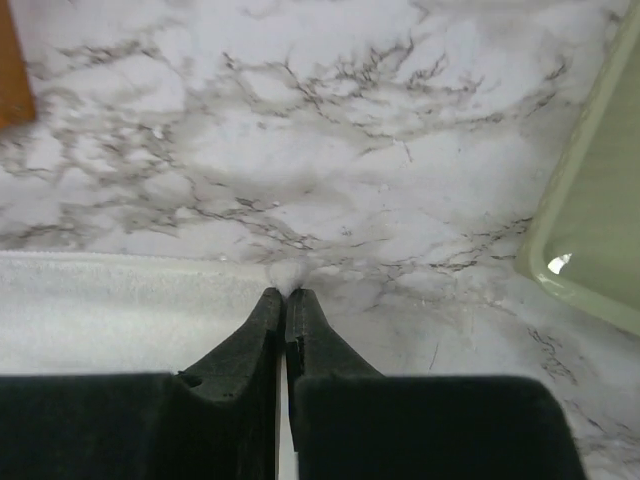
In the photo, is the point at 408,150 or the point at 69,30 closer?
the point at 408,150

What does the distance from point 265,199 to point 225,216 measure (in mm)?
34

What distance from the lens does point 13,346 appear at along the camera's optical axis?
287 mm

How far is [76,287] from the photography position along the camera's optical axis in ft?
0.88

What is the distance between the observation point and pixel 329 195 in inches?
12.51

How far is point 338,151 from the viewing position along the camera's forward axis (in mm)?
320

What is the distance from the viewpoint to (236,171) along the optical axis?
0.34 meters

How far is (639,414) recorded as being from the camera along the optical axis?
264 millimetres

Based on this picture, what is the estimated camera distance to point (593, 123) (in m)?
0.21

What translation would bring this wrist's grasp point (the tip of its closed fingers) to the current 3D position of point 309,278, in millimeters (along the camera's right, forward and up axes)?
(2, 165, -8)

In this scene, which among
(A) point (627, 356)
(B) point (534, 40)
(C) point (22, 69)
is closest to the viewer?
(A) point (627, 356)

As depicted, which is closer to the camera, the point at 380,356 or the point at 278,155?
the point at 380,356

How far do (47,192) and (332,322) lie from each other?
0.27m

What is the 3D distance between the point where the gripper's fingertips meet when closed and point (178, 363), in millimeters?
126

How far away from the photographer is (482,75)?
305 mm

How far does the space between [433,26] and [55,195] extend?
33.6 centimetres

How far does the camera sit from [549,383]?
27.5cm

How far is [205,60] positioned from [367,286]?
224 mm

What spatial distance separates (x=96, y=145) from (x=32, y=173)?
0.07 metres

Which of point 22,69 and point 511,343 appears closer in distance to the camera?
point 511,343

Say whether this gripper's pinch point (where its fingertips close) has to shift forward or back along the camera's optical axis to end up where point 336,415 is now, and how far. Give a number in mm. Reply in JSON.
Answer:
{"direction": "back", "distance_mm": 117}

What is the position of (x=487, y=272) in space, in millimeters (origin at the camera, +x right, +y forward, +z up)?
(111, 290, -22)

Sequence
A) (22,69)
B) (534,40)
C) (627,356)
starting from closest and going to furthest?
(627,356), (534,40), (22,69)

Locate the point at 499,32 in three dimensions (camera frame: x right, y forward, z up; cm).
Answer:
(12.6, 30.6, 14.6)

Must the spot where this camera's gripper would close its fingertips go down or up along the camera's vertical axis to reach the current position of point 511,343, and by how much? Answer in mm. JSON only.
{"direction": "down", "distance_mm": 48}

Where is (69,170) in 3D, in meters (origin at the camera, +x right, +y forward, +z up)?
(-0.216, 0.367, 0.060)
